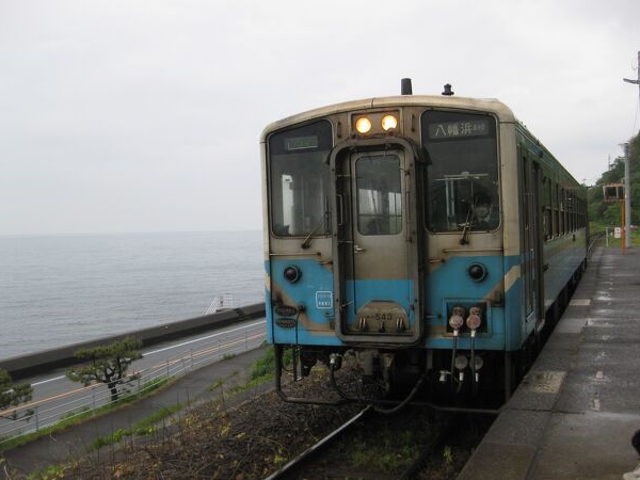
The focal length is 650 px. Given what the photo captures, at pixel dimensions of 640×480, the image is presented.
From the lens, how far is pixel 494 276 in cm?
581

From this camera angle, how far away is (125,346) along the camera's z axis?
19403 millimetres

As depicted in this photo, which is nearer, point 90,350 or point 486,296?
point 486,296

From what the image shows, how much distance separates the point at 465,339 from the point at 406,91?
8.72 ft

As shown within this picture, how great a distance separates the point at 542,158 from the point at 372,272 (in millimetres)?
3463

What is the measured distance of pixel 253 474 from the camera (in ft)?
19.8

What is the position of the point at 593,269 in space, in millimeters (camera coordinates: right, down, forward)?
(10066, 1078, 23955)

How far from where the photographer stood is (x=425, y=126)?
6.03 meters

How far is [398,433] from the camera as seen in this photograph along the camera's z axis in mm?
6831

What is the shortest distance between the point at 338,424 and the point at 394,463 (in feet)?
4.47

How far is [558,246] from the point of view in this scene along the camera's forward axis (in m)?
10.5

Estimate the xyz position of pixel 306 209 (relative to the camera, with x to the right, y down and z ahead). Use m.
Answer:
(-0.13, -0.31, 6.53)

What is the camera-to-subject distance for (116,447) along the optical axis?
944 centimetres

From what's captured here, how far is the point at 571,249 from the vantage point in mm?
13572

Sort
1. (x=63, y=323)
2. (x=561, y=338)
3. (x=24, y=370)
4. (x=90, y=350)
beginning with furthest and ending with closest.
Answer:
(x=63, y=323), (x=24, y=370), (x=90, y=350), (x=561, y=338)

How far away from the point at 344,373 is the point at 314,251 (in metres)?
3.12

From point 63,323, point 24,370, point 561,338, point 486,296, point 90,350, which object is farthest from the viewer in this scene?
point 63,323

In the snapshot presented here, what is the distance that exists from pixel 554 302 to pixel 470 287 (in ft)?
17.8

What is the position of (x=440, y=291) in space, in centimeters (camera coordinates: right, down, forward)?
(110, 47, 596)

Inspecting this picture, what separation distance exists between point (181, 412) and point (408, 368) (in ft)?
23.5

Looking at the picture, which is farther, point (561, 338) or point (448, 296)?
point (561, 338)

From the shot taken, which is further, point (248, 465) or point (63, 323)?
point (63, 323)

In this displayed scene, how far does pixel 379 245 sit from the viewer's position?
6115mm
